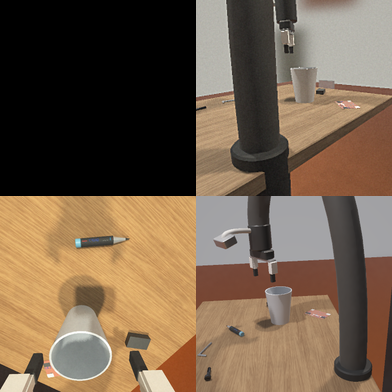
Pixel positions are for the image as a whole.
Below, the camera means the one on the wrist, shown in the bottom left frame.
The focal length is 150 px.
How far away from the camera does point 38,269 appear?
27.7 cm

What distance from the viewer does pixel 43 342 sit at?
0.334 meters

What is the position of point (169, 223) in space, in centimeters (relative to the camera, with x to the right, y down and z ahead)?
(12.7, -12.6, 27.2)

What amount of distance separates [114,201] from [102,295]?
6.66 inches

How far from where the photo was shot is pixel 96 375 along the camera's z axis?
0.757 ft

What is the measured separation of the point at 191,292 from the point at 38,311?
325 mm

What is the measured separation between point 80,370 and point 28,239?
24.2 cm

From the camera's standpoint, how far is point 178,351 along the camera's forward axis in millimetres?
1366

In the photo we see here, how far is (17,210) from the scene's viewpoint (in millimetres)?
241

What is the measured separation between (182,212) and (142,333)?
0.250 metres

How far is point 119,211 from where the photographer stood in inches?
10.11

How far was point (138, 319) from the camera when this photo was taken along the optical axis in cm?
33.7

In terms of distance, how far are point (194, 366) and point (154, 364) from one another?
4.581 feet

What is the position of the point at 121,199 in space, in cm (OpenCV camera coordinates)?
(3.9, -15.8, 25.1)

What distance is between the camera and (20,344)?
0.331 m

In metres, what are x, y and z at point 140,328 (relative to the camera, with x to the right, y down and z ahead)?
(0.096, 0.080, 0.346)

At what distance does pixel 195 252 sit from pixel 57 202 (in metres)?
0.268

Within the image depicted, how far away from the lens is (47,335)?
329mm
